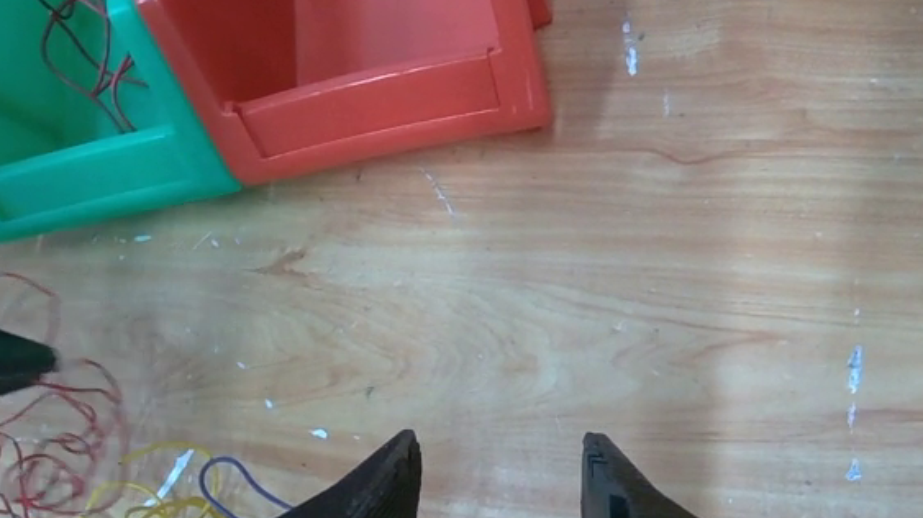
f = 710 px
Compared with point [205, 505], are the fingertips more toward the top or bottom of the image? Top.
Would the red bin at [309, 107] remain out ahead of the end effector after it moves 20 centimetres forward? No.
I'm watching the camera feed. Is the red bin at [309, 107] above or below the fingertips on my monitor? Above.
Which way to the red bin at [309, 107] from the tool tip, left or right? Left.
